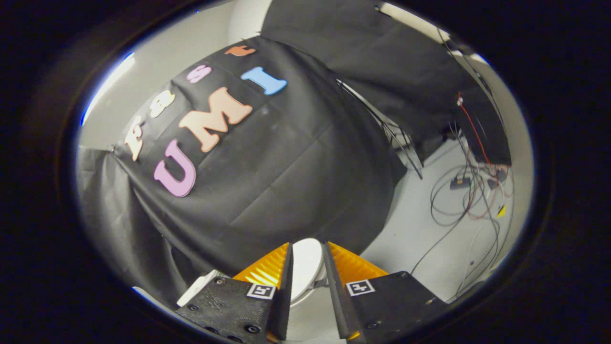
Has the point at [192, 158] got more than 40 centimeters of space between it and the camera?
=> Yes
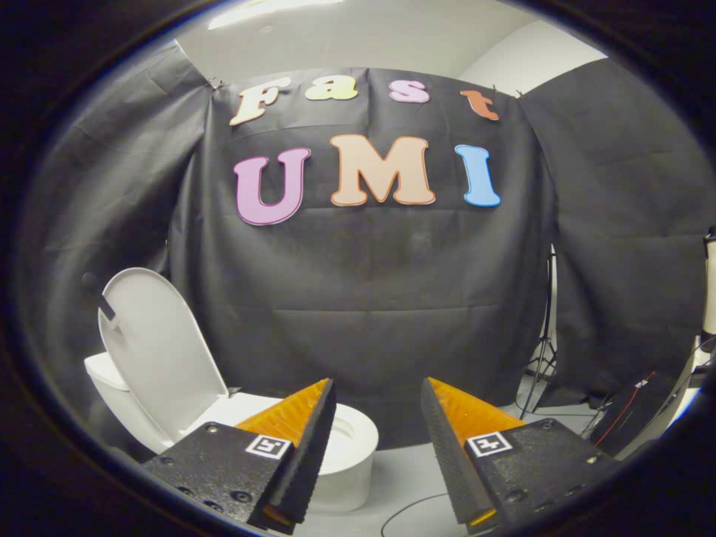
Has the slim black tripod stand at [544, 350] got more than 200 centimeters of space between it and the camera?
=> No
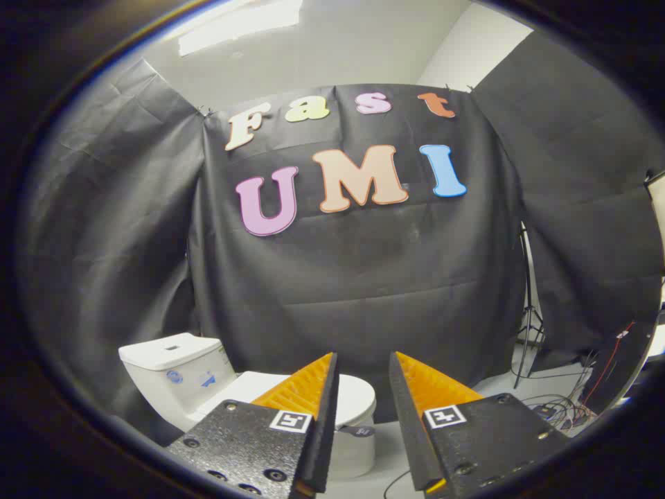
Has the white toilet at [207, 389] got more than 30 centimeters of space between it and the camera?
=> Yes
